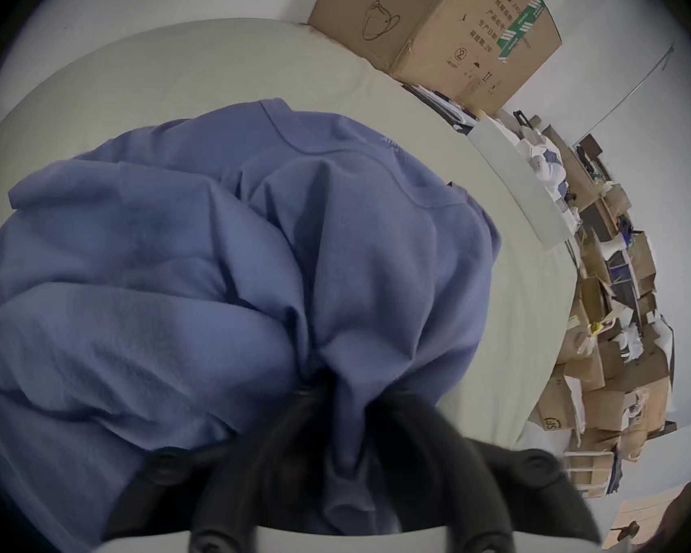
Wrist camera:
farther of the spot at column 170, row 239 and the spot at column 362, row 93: spot at column 362, row 93
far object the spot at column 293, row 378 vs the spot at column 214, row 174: spot at column 214, row 174
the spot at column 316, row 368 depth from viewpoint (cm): 9
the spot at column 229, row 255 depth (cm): 9
